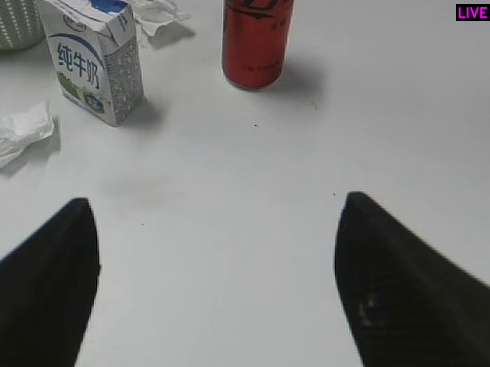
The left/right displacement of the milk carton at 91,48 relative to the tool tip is 3.5 inches to the left.
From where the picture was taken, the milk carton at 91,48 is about 14.5 inches away.
